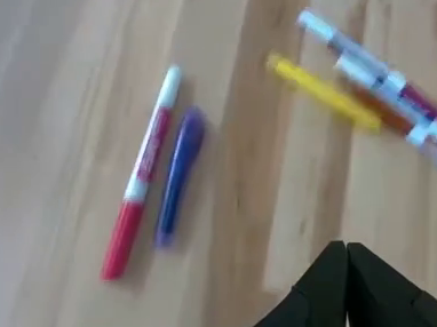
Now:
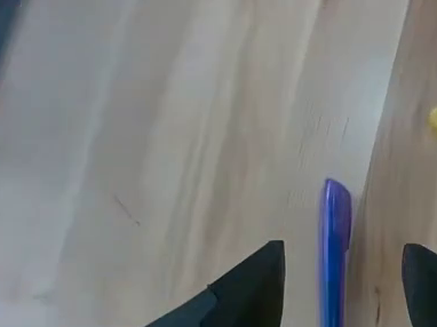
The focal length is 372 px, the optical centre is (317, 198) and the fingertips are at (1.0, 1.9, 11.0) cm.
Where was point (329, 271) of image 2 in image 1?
[176, 165]
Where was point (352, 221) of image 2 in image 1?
[207, 137]
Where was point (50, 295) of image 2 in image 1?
out of view
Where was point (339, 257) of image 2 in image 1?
[190, 157]
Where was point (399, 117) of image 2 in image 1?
[247, 64]
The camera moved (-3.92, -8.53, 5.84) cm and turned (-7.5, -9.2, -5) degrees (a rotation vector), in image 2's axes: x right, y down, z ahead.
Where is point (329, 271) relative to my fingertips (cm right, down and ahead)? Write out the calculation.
In image 1: (176, 165)
Lens distortion: small
With the camera's turn undone = (176, 165) rotated by (7.5, 9.2, 5) degrees = (244, 108)
Parallax in y = 108 - 271 = -163 px
Pixels from centre = 108 - 198 = -90 px
Depth = (focal length * move down - pixels from centre * move ahead) / parallax = (372 * (-8.53) - (-90) * 5.84) / (-163) = (-3173.16 - (-525.6)) / (-163) = -2647.56 / (-163) = 16.2 cm
Right of the camera = (x - centre x) * depth / focal length = (329 - 317) * 16.2 / 372 = 0.5 cm
Down from the camera = (y - centre y) * depth / focal length = (271 - 198) * 16.2 / 372 = 3.2 cm
From the fingertips = (right, down, depth) - fingertips = (0.5, 3.2, 16.2) - (1.0, 1.9, 11.0) = (-0.5, 1.3, 5.2) cm
If I closed now, would that point be between the fingertips? no
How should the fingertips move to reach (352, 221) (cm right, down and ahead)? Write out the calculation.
In image 1: (207, 137)
Lens distortion: small
With the camera's turn undone = (207, 137) rotated by (7.5, 9.2, 5) degrees = (275, 82)
Parallax in y = 82 - 221 = -139 px
Pixels from centre = 82 - 198 = -116 px
Depth = (focal length * move down - pixels from centre * move ahead) / parallax = (372 * (-8.53) - (-116) * 5.84) / (-139) = (-3173.16 - (-677.44)) / (-139) = -2495.72 / (-139) = 18.0 cm
Right of the camera = (x - centre x) * depth / focal length = (352 - 317) * 18.0 / 372 = 1.7 cm
Down from the camera = (y - centre y) * depth / focal length = (221 - 198) * 18.0 / 372 = 1.1 cm
From the fingertips = (right, down, depth) - fingertips = (1.7, 1.1, 18.0) - (1.0, 1.9, 11.0) = (0.7, -0.8, 7.0) cm
If I closed now, would that point be between the fingertips? no
